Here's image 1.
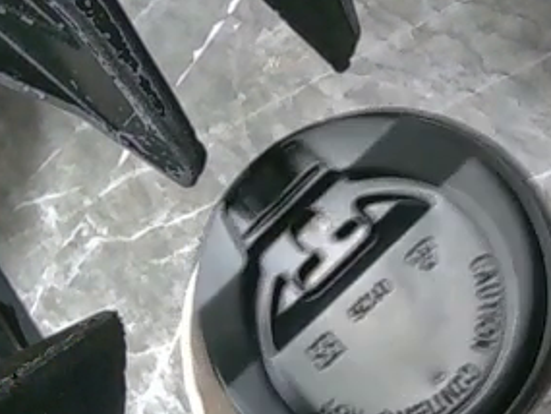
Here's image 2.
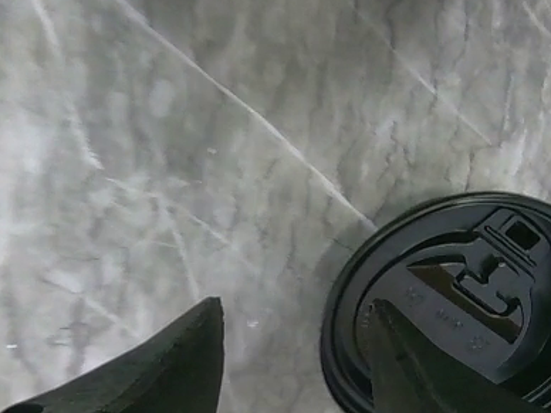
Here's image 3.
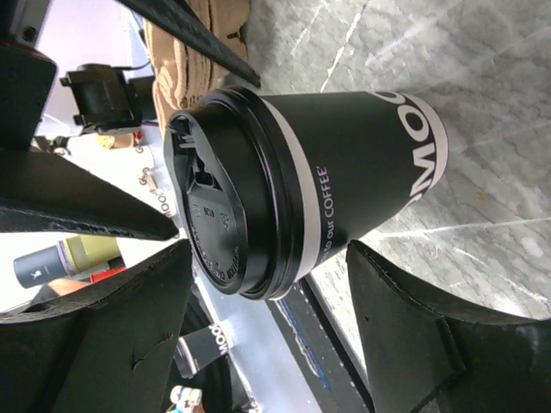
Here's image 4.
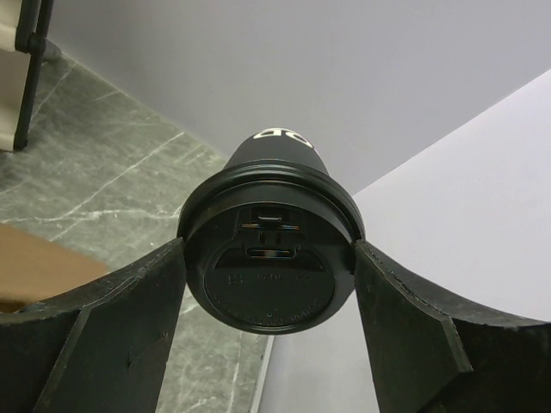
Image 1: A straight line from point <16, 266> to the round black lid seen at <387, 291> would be 31 cm long.
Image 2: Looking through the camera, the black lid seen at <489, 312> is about 18 cm away.
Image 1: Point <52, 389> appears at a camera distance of 12 cm.
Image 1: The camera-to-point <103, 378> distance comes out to 14 cm.
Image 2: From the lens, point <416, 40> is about 16 cm away.
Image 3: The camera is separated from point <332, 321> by 34 cm.
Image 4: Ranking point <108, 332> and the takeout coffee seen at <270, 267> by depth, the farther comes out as the takeout coffee seen at <270, 267>.
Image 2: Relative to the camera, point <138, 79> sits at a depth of 15 cm.
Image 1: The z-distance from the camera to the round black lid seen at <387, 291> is 17 cm.
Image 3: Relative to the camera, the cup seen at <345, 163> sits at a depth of 13 cm.
